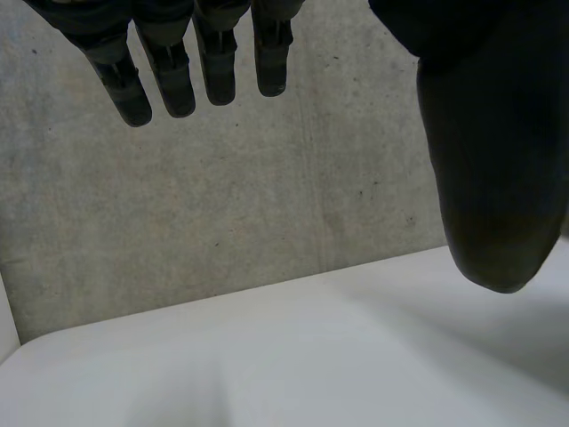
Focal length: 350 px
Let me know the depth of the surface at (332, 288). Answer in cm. 63.2
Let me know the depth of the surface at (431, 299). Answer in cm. 52.4
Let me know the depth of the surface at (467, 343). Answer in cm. 39.5
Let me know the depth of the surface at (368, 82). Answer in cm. 70.7
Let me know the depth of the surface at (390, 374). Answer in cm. 36.4
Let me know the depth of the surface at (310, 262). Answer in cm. 72.3
